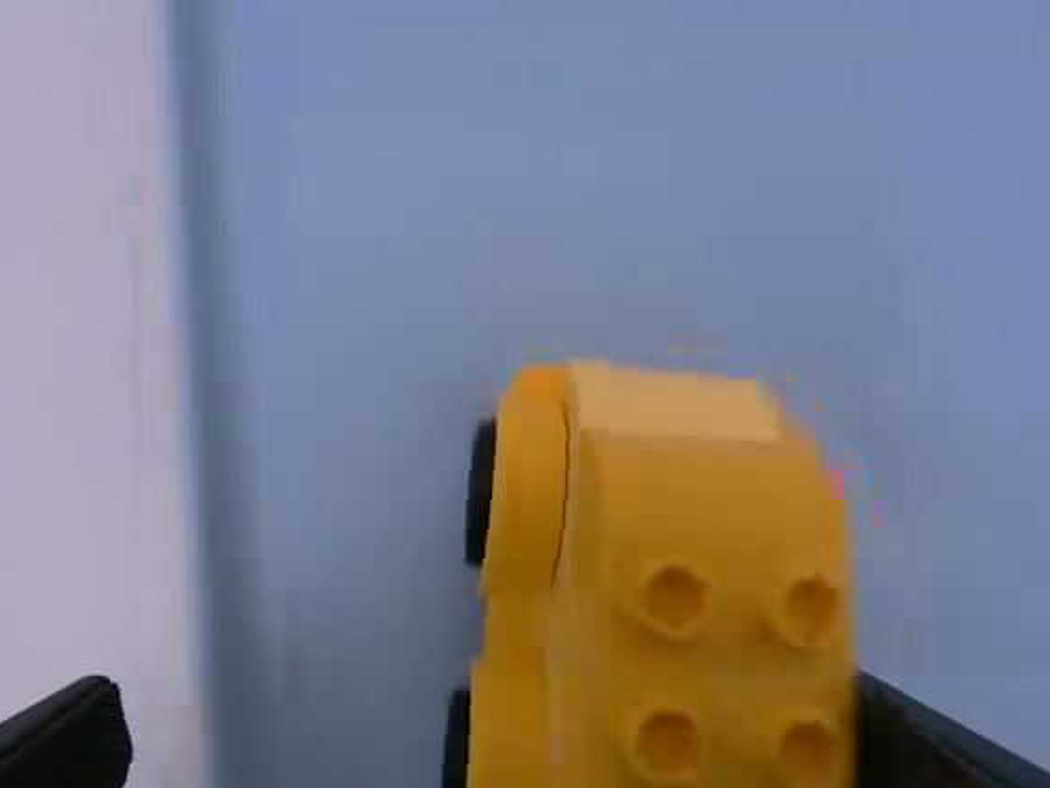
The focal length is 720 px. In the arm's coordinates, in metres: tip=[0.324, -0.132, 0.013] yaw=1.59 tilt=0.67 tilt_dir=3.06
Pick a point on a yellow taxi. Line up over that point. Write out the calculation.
Yellow taxi: at (683, 698)
Going straight down, the gripper lands at: (451, 675)
Offset right in the image ≈ 0.022 m
Offset up in the image ≈ 0.005 m (measured in the arm's xy plane; from this camera angle, the point appears below the landing spot)
Image right, in the arm's axes = (cos(yaw), sin(yaw)) = (cos(1.59), sin(1.59)) = (-0.019, 1.000)
Image up, in the arm's axes = (-sin(yaw), cos(yaw)) = (-1.000, -0.019)
Move = offset right × image right + offset up × image up = 0.022 × (-0.019, 1.000) + 0.005 × (-1.000, -0.019) = (-0.005, 0.022) m
Target = tip + move = (0.324, -0.132) + (-0.005, 0.022) = (0.319, -0.110) m
Length of the move = √((-0.005)² + 0.022²) = 0.023 m
Lined up already (within 0.02 m)? 0.023 ≥ 0.02, so no
